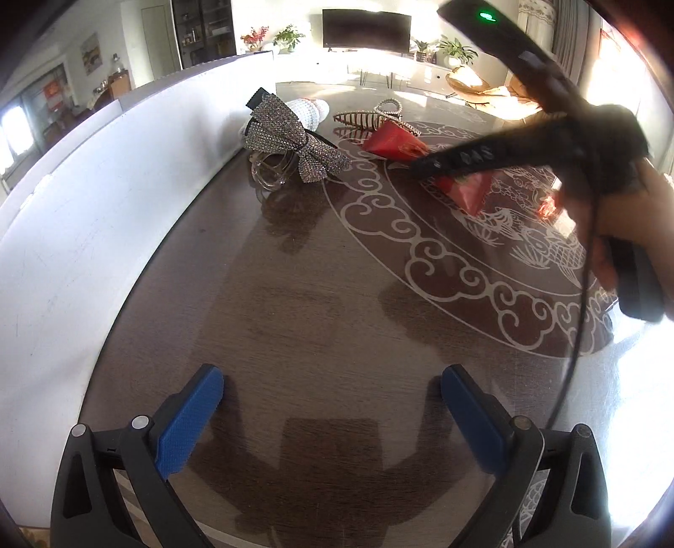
farther from viewpoint the table seen at 320,321 vs the rhinestone bow hair clip seen at 295,139 - the rhinestone bow hair clip
shallower of the spot at pixel 275,279 and the spot at pixel 358,474 - the spot at pixel 358,474
the spot at pixel 281,439 depth (from camera) - 99 mm
